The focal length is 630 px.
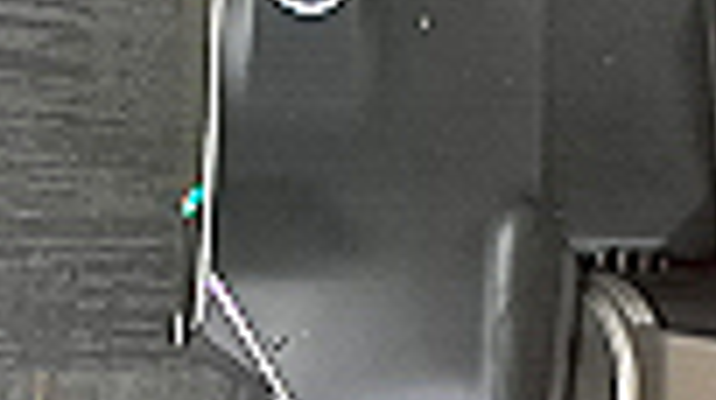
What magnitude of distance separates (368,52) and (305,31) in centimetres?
4.3

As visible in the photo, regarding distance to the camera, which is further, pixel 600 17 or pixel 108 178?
pixel 108 178

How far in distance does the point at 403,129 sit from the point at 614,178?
18.8 cm

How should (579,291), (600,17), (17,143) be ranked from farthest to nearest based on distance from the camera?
1. (17,143)
2. (600,17)
3. (579,291)

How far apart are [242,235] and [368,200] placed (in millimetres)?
83

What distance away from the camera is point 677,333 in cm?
35.9

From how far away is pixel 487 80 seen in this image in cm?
43.4

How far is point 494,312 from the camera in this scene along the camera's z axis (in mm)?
425

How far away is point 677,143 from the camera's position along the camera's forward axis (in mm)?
505

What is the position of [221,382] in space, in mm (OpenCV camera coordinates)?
(-151, 203, 701)

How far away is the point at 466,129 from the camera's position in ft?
1.408

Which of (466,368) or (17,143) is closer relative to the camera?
(466,368)

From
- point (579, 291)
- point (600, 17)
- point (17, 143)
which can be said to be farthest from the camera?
point (17, 143)

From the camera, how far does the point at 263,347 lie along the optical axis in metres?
0.392

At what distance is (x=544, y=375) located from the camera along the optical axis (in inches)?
15.95

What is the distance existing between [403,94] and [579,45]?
0.175m

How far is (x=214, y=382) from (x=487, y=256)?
401 mm

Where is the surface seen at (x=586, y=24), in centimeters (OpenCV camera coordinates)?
(18.4, -14.2, 50.1)

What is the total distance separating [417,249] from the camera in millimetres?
417

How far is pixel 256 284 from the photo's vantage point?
39.2cm

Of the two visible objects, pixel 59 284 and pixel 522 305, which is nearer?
pixel 522 305

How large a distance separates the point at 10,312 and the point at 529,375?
1.682 ft

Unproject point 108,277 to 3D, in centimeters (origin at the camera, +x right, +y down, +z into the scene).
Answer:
(-25.5, 8.0, 65.9)
